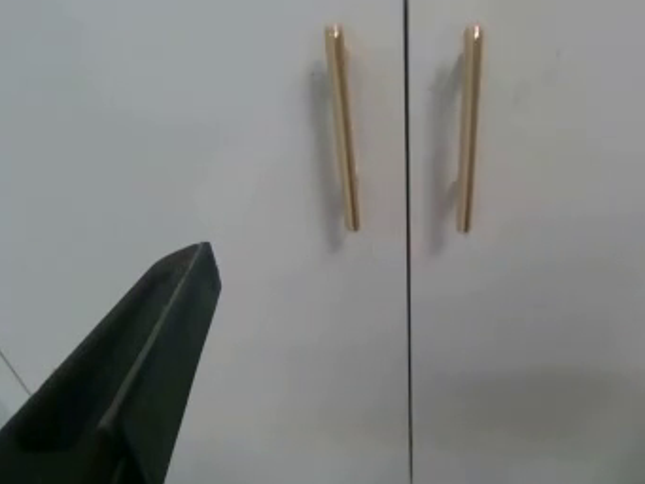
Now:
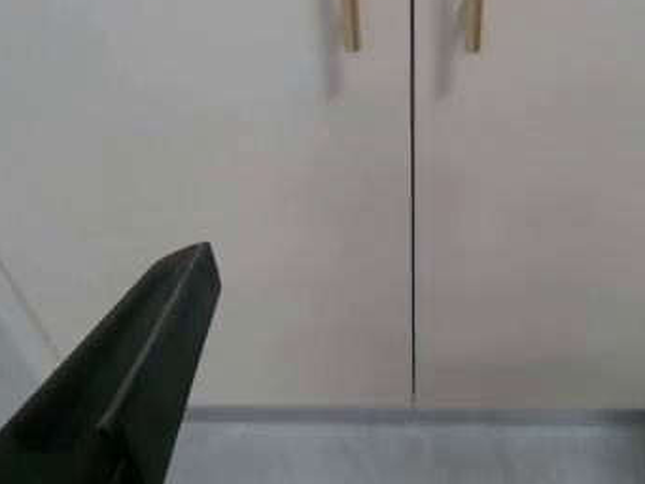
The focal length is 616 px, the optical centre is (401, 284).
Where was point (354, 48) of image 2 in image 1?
[354, 227]
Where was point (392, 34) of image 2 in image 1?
[389, 207]
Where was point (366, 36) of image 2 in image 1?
[364, 214]
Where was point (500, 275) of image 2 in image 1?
[492, 389]
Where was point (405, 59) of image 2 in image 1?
[402, 225]
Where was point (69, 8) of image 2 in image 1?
[85, 188]
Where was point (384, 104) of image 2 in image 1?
[382, 260]
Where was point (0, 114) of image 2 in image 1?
[19, 267]
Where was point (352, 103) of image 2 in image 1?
[352, 258]
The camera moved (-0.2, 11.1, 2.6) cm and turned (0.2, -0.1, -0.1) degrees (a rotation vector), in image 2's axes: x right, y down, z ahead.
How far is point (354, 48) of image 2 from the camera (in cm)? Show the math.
In image 1: (354, 227)
Lens distortion: small
With the camera's turn undone = (354, 227) rotated by (-0.2, 0.1, 0.1) degrees = (355, 229)
Disparity in y = 229 − 48 = 181 px
Pixels from centre = 229 − 284 = -55 px
Depth = (focal length × move down − pixels from centre × move ahead) ÷ disparity = (616 × 11.1 − (-55) × 2.6) ÷ 181 = (6837.6 − (-143)) ÷ 181 = 6980.6 ÷ 181 = 38.6 cm
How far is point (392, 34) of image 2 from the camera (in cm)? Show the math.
In image 1: (389, 207)
Lens distortion: small
With the camera's turn undone = (389, 207) rotated by (-0.2, 0.1, 0.1) degrees = (390, 209)
Disparity in y = 209 − 34 = 175 px
Pixels from centre = 209 − 284 = -75 px
Depth = (focal length × move down − pixels from centre × move ahead) ÷ disparity = (616 × 11.1 − (-75) × 2.6) ÷ 175 = (6837.6 − (-195)) ÷ 175 = 7032.6 ÷ 175 = 40.2 cm
